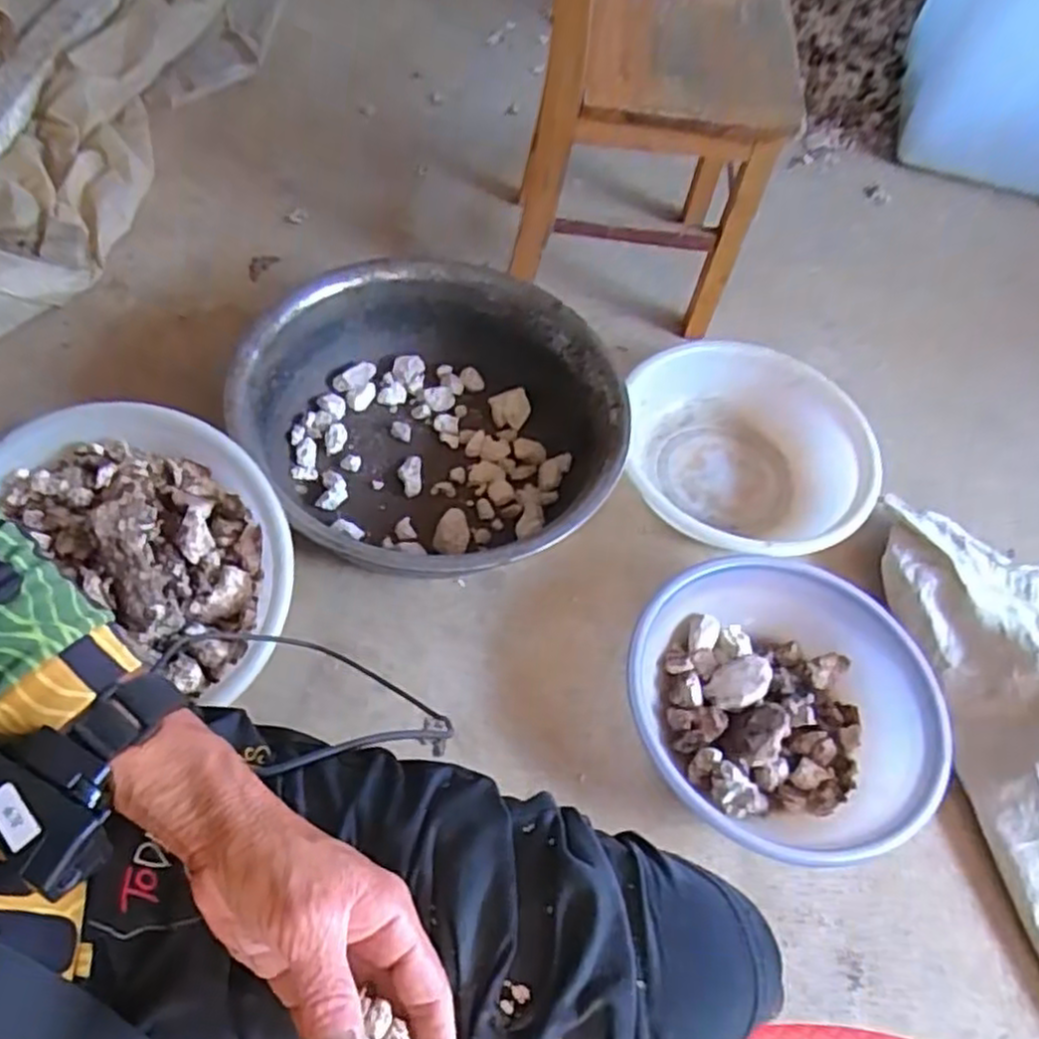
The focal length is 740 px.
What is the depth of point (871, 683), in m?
0.75
